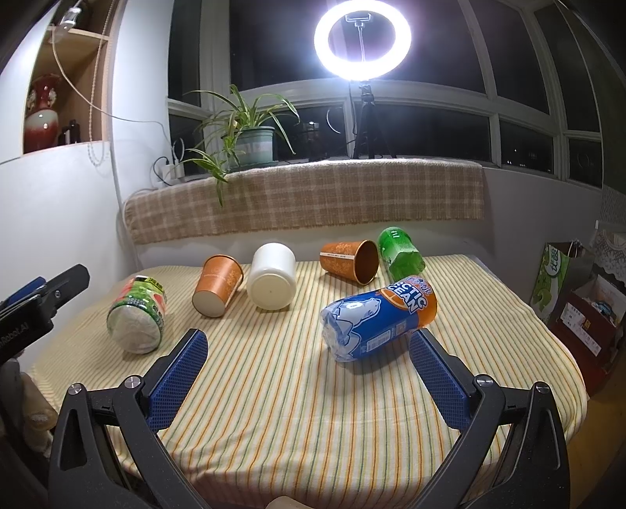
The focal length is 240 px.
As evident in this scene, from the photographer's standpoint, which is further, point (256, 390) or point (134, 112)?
point (134, 112)

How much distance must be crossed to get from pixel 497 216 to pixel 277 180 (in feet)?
1.735

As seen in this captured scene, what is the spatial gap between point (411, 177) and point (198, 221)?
1.602 ft

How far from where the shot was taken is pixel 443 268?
1.327ft

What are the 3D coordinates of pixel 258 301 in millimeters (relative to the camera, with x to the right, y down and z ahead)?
(-69, 59, 333)

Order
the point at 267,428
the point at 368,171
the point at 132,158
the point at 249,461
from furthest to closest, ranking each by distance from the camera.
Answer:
the point at 132,158 > the point at 368,171 > the point at 267,428 > the point at 249,461

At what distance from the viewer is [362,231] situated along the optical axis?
50.3 cm

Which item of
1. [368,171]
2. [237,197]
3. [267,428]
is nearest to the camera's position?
[267,428]

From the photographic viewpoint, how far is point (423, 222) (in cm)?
47.8

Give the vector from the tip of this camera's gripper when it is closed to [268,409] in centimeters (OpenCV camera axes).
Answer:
(-3.7, 10.1, 6.0)

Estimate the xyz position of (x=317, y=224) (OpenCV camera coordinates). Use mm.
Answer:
(20, -75, 505)

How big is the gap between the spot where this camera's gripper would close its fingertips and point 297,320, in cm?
19.4

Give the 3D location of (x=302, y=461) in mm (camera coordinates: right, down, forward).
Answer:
(-4, 154, 137)

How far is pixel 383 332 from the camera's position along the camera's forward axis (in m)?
0.220

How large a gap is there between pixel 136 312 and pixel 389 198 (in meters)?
0.483

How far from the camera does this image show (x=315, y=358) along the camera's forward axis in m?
0.249

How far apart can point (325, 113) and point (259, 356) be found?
1.217 m

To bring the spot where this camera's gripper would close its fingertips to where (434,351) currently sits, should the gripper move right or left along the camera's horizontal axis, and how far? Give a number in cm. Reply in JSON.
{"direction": "right", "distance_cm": 5.1}

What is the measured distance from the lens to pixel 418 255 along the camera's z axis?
35.3cm

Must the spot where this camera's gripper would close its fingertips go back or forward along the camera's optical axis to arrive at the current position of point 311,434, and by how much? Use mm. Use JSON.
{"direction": "forward", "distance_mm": 33}

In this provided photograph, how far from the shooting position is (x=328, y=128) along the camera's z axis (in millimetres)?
1122

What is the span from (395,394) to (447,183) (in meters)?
0.436

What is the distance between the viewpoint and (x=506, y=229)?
0.455 m

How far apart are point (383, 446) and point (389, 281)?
28.2 cm

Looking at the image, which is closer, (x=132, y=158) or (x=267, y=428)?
(x=267, y=428)

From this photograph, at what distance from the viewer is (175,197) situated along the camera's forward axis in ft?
1.666
